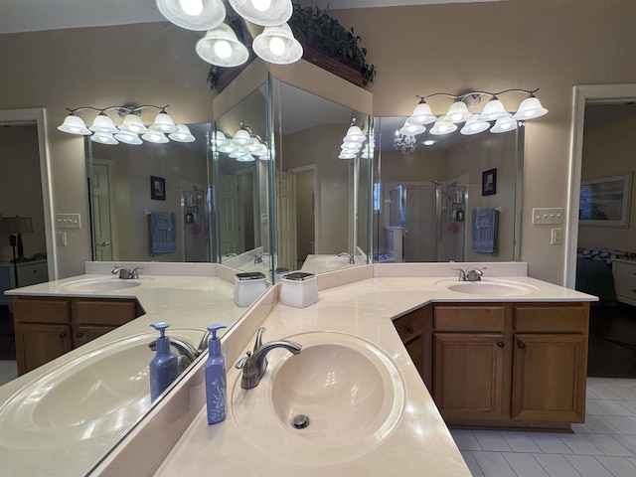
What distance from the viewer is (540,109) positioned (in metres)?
1.78

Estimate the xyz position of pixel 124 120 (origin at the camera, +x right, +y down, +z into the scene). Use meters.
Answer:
(-0.48, -0.29, 0.67)

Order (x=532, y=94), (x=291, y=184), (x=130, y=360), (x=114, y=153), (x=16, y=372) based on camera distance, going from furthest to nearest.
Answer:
(x=532, y=94), (x=291, y=184), (x=114, y=153), (x=130, y=360), (x=16, y=372)

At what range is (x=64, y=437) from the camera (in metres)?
0.38

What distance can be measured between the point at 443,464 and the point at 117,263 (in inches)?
35.0

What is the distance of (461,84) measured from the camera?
1942mm

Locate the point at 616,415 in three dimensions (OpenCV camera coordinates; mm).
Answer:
(1832, 1088, 1652)

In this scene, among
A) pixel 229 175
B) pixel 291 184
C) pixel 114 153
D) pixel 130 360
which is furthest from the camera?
pixel 291 184

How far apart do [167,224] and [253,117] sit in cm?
74

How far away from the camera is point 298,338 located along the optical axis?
1.00 metres

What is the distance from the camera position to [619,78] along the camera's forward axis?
73.8 inches

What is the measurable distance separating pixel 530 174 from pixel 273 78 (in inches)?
74.2

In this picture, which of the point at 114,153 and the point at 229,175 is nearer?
the point at 114,153

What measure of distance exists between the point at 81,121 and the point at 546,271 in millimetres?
2634

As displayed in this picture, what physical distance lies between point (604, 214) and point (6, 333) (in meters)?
5.65

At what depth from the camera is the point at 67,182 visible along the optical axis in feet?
1.63

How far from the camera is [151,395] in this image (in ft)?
1.76

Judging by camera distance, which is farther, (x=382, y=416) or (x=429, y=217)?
(x=429, y=217)

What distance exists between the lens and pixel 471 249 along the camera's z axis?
2041mm

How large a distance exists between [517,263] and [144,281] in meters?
2.31

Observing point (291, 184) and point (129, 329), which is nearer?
point (129, 329)

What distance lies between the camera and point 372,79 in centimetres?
195

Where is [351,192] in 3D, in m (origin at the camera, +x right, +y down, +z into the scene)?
(0.24, -0.33, 1.91)
